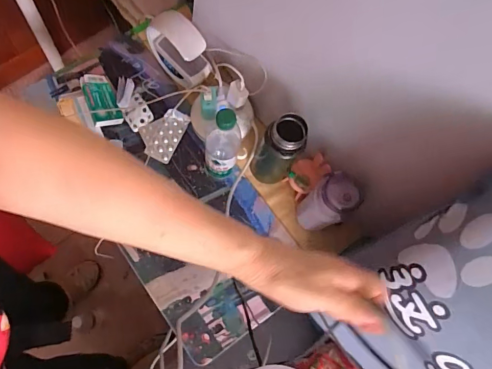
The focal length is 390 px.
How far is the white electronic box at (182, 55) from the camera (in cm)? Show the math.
Edge pixels: (158, 15), (202, 83)
Real span ≈ 16.9 cm
Apparent span = √((202 - 158)² + (83 - 15)²) = 81 px
Depth = focal length × real span / apparent span = 390 × 16.9 / 81 = 81.4 cm
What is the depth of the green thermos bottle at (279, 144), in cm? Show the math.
Edge pixels: (296, 114), (267, 184)
Real span ≈ 14.6 cm
Apparent span = √((296 - 267)² + (184 - 114)²) = 76 px
Depth = focal length × real span / apparent span = 390 × 14.6 / 76 = 74.9 cm
